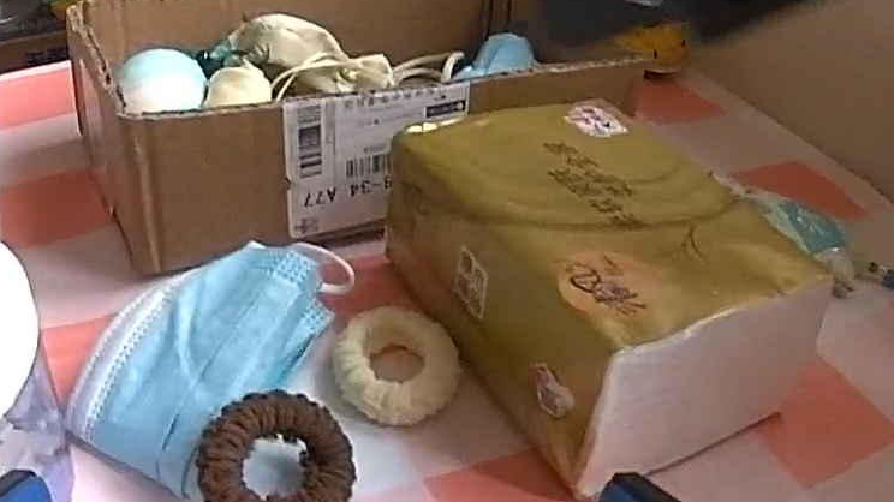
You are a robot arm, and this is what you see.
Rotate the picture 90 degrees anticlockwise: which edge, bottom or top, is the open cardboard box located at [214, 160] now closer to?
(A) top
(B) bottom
B

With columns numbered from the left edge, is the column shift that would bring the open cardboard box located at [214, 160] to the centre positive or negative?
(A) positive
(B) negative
A

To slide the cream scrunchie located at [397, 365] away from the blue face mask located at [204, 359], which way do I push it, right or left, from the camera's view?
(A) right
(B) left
A

